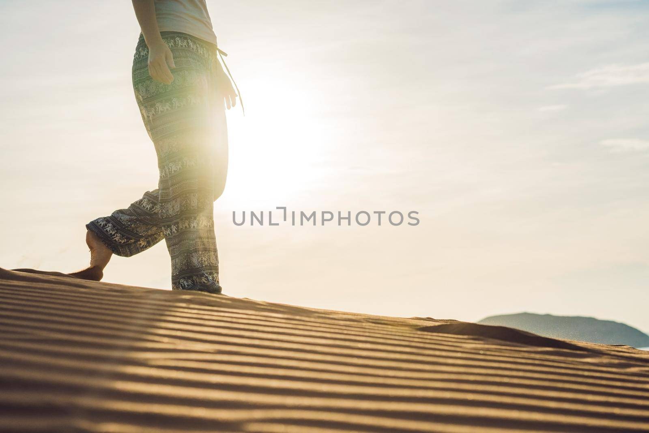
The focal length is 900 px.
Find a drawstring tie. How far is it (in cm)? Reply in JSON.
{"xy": [230, 74], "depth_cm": 357.3}
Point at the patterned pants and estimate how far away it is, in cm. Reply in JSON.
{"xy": [179, 166], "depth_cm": 323.4}
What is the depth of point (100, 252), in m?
3.46
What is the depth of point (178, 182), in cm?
323.6
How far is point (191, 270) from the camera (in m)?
3.16
